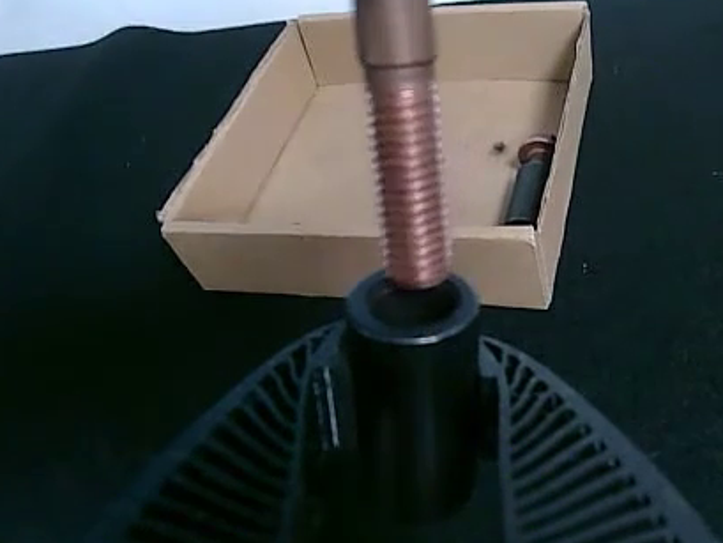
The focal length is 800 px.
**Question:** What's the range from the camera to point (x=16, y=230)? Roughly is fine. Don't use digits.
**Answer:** Forty-three centimetres

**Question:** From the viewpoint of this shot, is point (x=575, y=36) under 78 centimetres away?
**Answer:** Yes

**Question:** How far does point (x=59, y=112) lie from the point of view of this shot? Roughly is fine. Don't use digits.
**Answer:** Fifty centimetres

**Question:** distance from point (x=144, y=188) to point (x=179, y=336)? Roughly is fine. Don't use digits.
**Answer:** Eleven centimetres

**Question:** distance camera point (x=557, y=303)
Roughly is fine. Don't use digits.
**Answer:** Thirty-one centimetres

